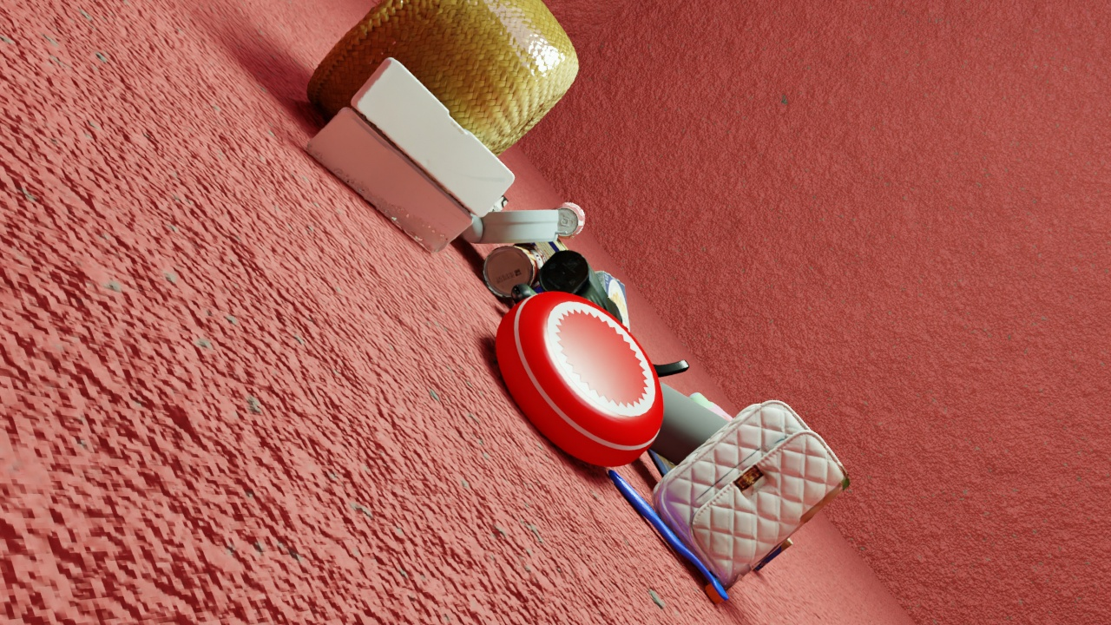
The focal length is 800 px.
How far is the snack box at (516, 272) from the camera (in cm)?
109.5
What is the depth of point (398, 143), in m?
0.84
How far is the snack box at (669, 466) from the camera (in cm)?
113.2
